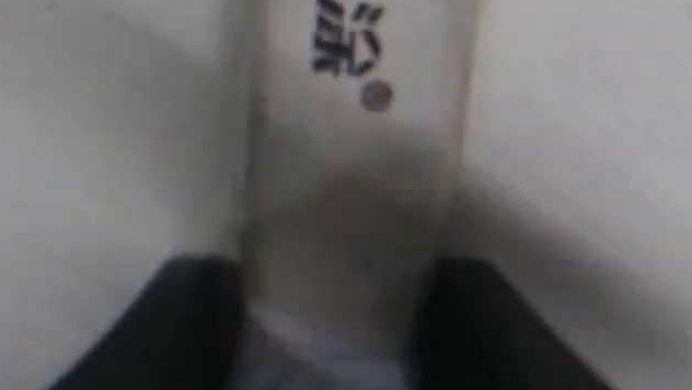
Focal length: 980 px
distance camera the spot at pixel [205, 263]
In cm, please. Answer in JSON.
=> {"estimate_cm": 11.4}
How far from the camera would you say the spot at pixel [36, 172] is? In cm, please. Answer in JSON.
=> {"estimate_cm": 11.1}
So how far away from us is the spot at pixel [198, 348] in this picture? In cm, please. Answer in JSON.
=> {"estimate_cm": 9.9}
